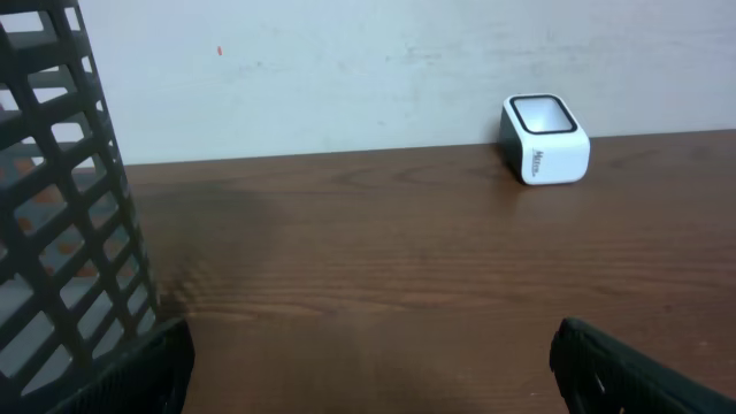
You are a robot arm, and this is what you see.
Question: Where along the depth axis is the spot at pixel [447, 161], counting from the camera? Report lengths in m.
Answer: 0.559 meters.

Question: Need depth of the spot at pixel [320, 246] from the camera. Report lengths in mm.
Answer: 396 millimeters.

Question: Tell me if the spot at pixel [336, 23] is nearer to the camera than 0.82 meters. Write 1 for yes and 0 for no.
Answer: 1

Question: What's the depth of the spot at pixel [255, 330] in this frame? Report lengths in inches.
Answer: 12.0 inches.

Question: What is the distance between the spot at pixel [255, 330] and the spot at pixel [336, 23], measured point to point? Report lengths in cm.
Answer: 40.6 centimeters.

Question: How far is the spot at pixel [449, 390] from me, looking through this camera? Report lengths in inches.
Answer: 10.0 inches.

